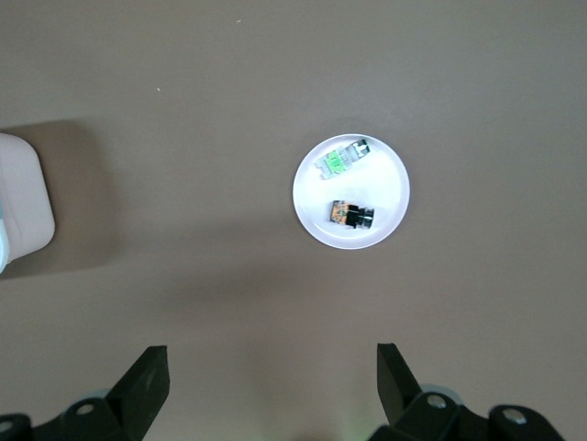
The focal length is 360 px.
I'm about to grab the plate located at column 376, row 184. How wide is it?
A) 4 centimetres
B) 9 centimetres
C) 19 centimetres
C) 19 centimetres

What's the range from the camera to the plate located at column 376, row 184?
A) 58 centimetres
B) 107 centimetres
C) 198 centimetres
D) 368 centimetres
A) 58 centimetres

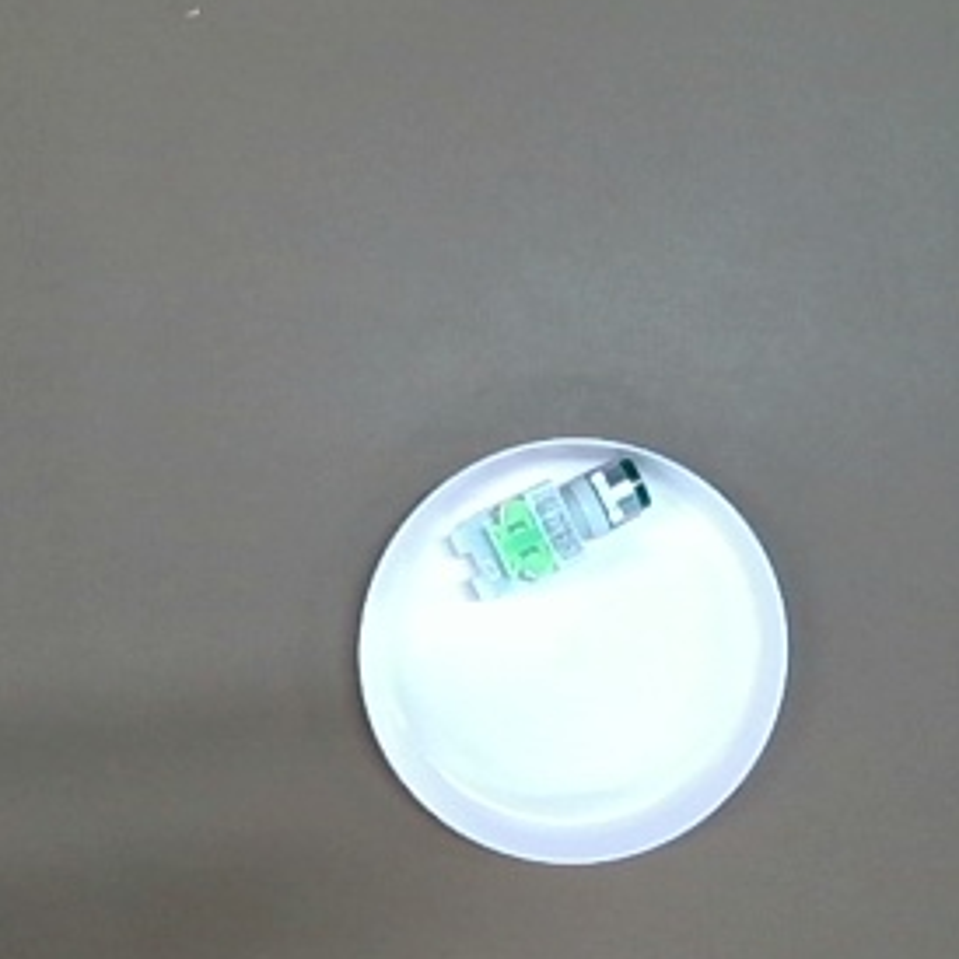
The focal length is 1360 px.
What's the range from the camera to the plate located at column 575, row 715?
A) 20 centimetres
B) 60 centimetres
C) 35 centimetres
B) 60 centimetres

